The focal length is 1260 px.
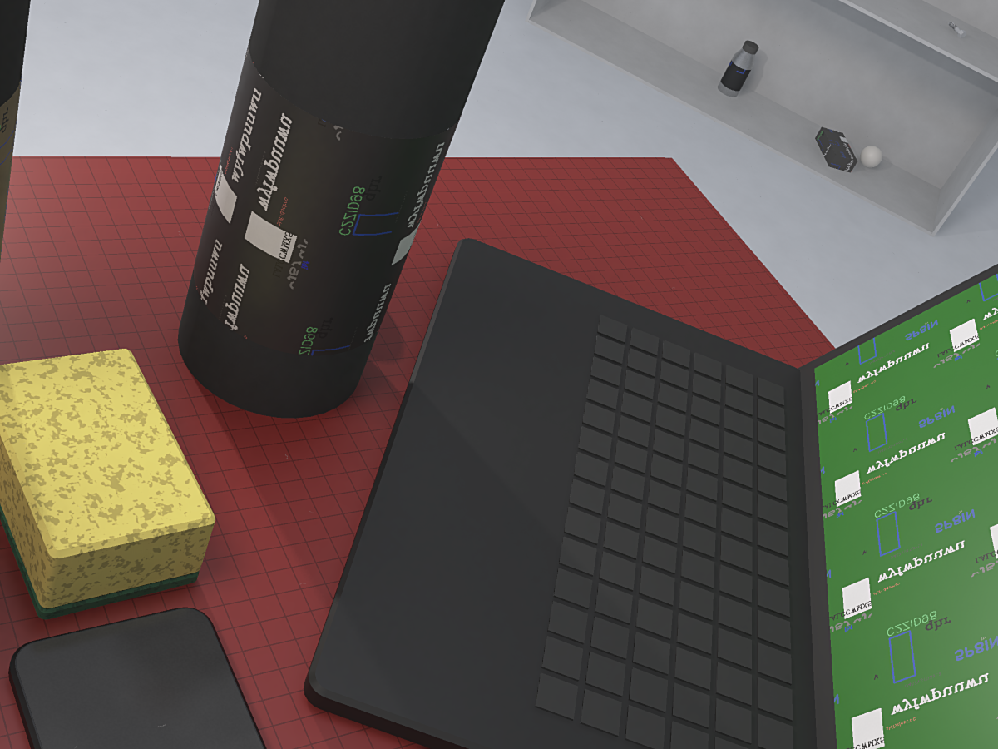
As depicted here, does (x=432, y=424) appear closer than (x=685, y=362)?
Yes

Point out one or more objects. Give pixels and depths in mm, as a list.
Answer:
- laptop (674, 532): 584 mm

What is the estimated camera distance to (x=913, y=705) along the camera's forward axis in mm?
502

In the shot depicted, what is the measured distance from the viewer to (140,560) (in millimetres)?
457

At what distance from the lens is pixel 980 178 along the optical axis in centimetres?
269.4

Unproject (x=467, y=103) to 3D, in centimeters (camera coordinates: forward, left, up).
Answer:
(215.7, 5.4, 46.5)

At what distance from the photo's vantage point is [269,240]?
0.506 meters

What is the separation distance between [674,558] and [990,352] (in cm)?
19.2

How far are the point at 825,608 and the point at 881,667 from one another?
5.2 cm

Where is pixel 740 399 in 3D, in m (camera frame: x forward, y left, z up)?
(0.678, -0.130, -0.014)

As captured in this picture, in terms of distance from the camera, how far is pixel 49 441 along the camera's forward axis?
18.25 inches

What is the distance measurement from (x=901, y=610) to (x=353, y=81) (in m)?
0.319

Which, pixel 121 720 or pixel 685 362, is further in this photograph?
pixel 685 362

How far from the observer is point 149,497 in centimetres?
46.1

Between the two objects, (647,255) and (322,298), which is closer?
(322,298)

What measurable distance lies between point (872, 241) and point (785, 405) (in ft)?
5.648

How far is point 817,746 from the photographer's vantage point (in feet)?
1.711

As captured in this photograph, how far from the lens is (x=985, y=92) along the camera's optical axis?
2.434 metres
